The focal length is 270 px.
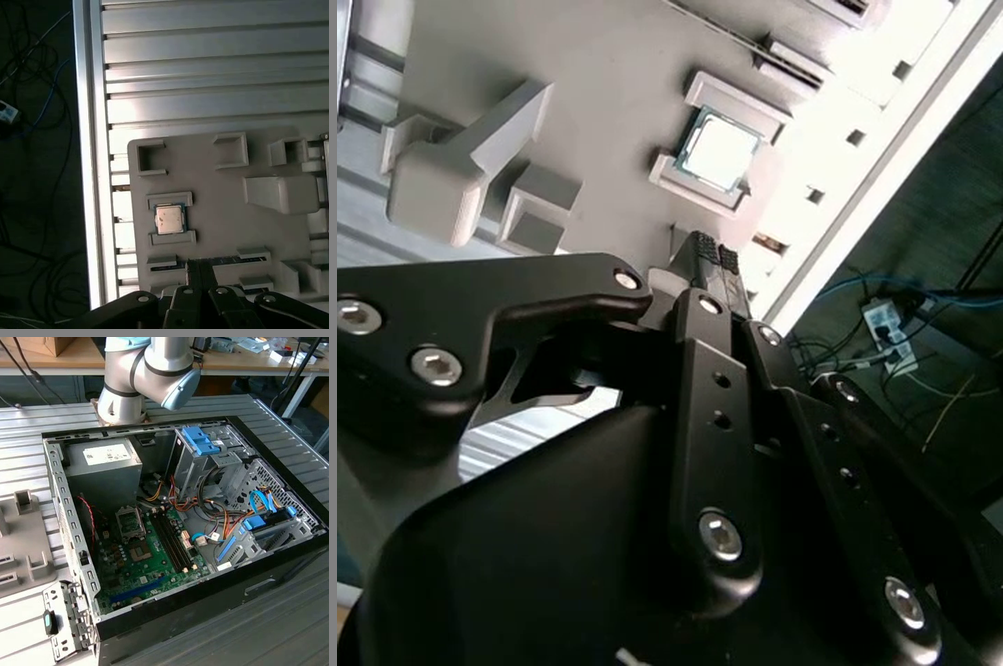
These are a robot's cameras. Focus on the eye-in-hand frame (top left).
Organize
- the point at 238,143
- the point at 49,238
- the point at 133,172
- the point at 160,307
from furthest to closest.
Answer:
the point at 49,238 → the point at 133,172 → the point at 238,143 → the point at 160,307

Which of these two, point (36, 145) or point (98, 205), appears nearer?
point (98, 205)

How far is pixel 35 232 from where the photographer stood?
47.26 inches

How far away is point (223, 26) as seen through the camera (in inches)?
14.01

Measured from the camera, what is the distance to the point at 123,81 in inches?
14.14

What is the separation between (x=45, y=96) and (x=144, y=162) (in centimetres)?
106.9

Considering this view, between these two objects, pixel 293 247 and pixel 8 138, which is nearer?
pixel 293 247

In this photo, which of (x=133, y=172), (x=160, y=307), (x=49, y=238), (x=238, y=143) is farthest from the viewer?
(x=49, y=238)

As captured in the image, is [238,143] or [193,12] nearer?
[238,143]

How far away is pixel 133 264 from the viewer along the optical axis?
1.142 ft

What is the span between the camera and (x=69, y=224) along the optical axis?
119.6cm

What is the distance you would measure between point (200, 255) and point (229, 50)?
0.269 m

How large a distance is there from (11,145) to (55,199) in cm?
30.8

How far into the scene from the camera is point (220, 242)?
1.099ft

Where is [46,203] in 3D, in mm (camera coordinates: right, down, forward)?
(-512, 172, 1204)

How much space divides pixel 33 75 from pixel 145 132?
43.21 inches

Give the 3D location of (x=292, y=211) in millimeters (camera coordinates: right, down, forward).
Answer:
(96, 35, 197)

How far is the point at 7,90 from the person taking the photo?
4.055 ft

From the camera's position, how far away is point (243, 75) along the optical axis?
1.153ft

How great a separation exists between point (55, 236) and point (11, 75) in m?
0.742

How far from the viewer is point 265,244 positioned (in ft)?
1.090

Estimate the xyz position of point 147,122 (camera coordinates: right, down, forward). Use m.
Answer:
(-0.022, -0.055, 0.355)
